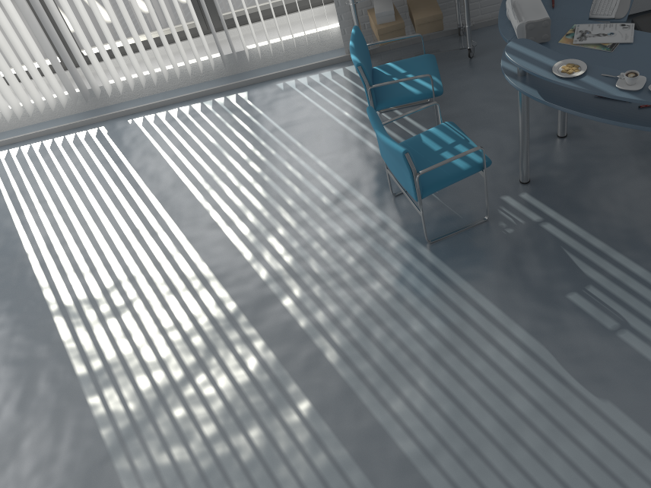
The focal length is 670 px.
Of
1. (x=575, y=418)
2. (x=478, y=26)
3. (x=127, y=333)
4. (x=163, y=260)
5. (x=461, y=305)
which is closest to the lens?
(x=575, y=418)

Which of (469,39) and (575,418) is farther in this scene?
(469,39)

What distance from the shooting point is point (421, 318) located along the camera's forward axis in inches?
140

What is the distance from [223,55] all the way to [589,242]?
134 inches

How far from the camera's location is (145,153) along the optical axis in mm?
5232

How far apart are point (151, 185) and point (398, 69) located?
1.95 m

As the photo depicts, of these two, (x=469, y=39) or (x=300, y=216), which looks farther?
(x=469, y=39)

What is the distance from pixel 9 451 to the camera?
3545 millimetres

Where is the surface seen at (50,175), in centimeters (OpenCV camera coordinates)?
(-215, -53, 531)

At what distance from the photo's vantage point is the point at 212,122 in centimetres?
533

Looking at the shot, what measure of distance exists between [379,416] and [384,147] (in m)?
1.47

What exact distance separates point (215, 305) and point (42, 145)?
270cm

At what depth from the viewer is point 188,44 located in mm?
5883

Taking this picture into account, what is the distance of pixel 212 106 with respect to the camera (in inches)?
217

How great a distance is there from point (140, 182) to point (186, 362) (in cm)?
181

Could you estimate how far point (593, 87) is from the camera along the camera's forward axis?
3125 millimetres

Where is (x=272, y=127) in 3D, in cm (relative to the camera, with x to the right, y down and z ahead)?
(-40, -88, 510)

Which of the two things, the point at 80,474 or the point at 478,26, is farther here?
the point at 478,26

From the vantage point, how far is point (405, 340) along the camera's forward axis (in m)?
3.47

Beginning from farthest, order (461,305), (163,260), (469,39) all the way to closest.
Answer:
1. (469,39)
2. (163,260)
3. (461,305)

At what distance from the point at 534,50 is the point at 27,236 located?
11.8 ft

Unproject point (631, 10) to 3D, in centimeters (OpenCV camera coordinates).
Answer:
(227, -173, 497)

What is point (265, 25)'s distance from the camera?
5482mm
